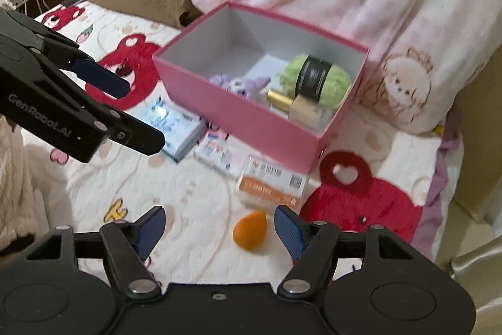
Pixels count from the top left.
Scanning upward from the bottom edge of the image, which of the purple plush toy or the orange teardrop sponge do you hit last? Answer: The purple plush toy.
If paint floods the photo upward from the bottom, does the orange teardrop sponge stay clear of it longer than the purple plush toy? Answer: No.
